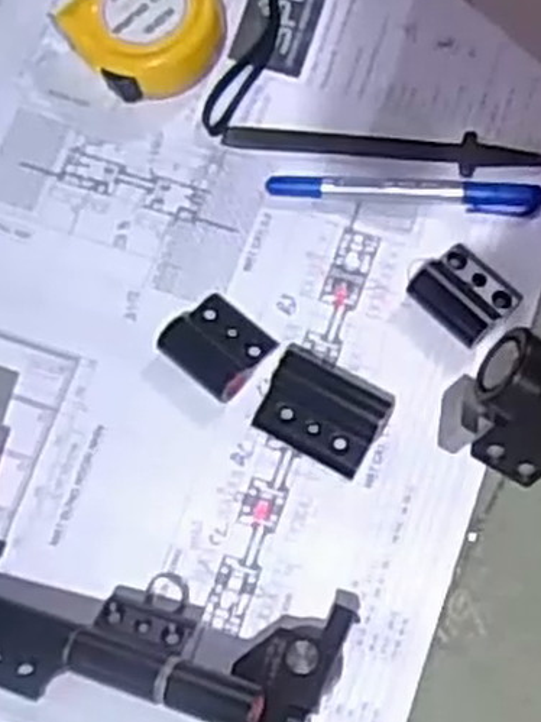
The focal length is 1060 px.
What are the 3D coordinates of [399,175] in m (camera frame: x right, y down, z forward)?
(0.062, -0.088, 0.507)

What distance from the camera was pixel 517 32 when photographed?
0.508m

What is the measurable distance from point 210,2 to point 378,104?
9.3cm

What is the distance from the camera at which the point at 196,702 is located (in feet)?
1.348

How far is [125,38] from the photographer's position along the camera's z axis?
19.74 inches

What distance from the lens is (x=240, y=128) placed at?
51.9 cm

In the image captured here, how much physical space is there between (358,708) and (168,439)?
0.144 meters

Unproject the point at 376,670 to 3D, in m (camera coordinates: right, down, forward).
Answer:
(0.046, 0.133, 0.444)

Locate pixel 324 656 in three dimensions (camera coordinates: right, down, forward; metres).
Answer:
(0.023, 0.123, 0.432)

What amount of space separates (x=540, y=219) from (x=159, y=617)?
25.3 centimetres

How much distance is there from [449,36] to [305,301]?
153 mm

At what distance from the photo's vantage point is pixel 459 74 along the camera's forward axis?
1.707 feet

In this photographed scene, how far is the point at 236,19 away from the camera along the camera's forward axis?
1.753ft

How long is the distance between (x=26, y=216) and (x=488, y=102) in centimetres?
22.9

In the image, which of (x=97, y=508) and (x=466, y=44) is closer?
(x=97, y=508)

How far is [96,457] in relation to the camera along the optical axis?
47.7cm

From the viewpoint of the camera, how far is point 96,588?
461 millimetres

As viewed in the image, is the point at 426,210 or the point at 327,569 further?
the point at 426,210

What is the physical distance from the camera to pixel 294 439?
1.555 ft

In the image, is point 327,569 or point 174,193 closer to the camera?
point 327,569

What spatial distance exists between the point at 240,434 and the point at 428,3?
0.234 metres
